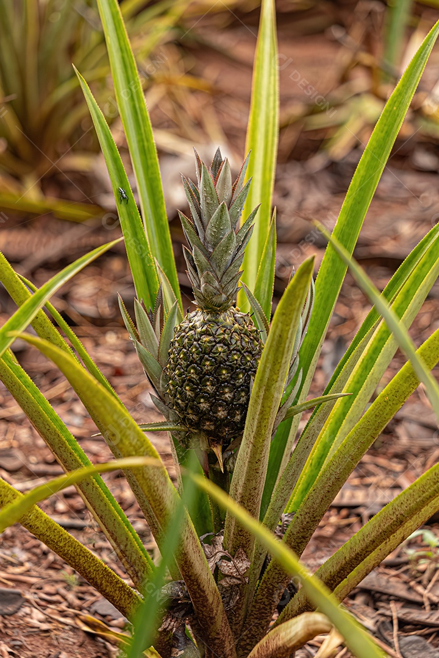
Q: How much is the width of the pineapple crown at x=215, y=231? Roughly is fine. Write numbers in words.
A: Six centimetres.
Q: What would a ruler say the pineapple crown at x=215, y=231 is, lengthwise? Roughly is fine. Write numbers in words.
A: Fifteen centimetres.
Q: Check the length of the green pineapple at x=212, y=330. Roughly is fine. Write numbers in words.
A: Twenty-nine centimetres.
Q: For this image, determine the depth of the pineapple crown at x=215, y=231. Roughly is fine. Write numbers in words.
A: Eighty-five centimetres.
